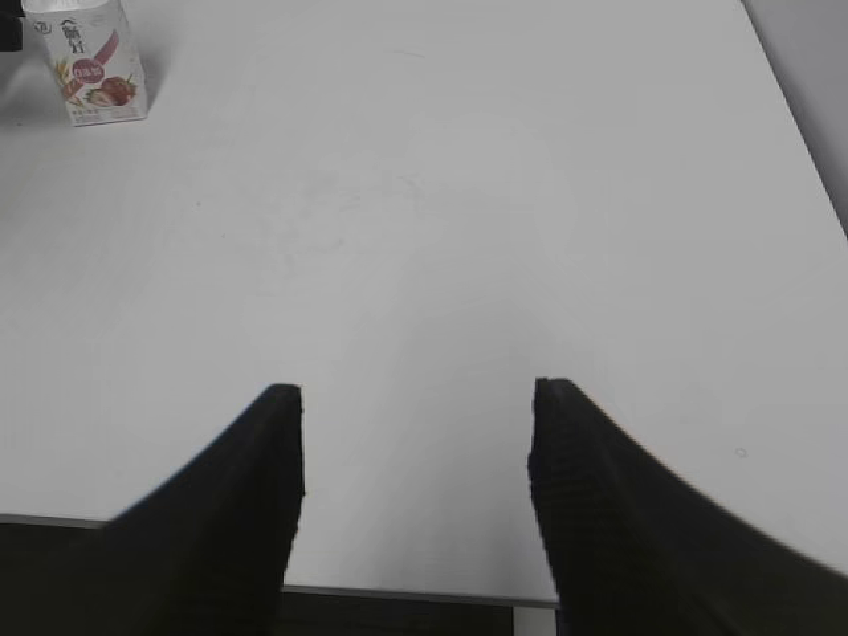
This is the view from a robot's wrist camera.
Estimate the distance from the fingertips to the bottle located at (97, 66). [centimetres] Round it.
43 cm.
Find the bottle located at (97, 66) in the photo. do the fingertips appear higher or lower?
Lower.
